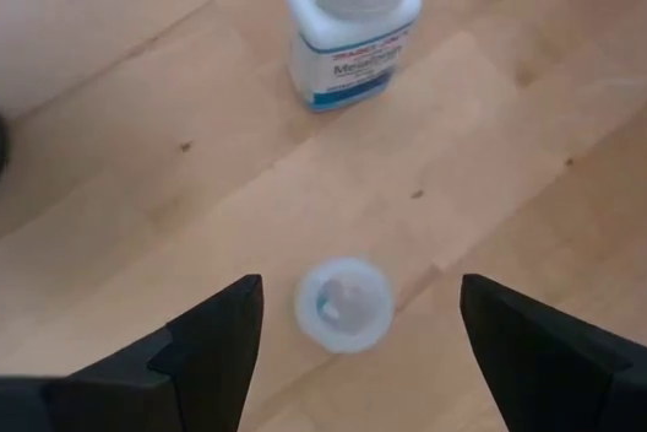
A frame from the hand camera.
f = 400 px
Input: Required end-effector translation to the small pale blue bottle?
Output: The small pale blue bottle is 0mm to the left, 45mm down and 67mm forward.
